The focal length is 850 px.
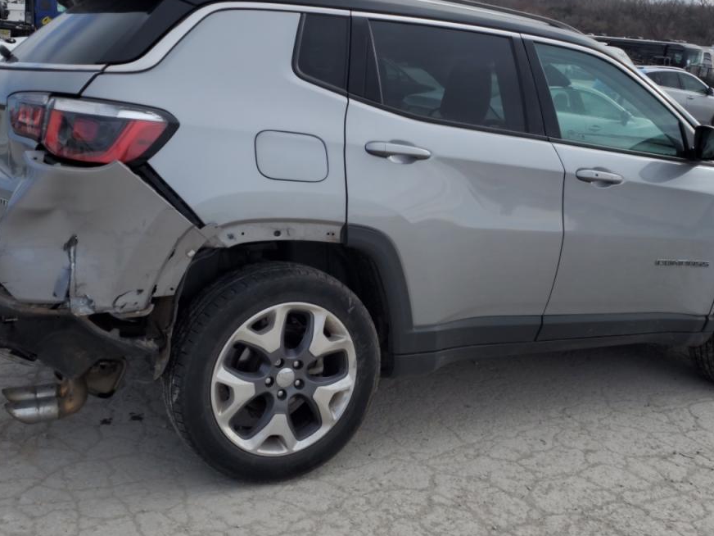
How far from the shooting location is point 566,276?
3781mm

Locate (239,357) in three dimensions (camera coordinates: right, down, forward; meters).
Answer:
(-0.44, 0.34, 3.21)

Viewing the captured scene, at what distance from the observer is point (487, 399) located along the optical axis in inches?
170

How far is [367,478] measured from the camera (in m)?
3.45

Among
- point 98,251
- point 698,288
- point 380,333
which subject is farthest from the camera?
point 698,288

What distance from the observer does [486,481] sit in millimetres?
3480

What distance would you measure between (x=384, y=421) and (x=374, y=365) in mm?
706

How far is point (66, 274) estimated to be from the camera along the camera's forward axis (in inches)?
112

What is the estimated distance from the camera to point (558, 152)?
368cm

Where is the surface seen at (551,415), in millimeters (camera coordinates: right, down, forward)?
(959, 728, 4176)

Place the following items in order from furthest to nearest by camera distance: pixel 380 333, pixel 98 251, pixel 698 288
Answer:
1. pixel 698 288
2. pixel 380 333
3. pixel 98 251

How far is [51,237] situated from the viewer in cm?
283

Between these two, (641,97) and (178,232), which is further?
(641,97)

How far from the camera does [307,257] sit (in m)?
3.40

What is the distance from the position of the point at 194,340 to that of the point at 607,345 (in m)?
2.09

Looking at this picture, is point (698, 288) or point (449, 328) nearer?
point (449, 328)

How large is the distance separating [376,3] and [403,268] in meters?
1.07

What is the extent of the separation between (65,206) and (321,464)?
1.41 metres

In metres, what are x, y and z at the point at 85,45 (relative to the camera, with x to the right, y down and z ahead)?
(-1.00, -0.82, 3.11)

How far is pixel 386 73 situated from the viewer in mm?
3340

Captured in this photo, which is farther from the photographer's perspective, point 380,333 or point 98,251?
point 380,333

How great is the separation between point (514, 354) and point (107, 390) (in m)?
1.77

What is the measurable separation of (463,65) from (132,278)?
165 cm
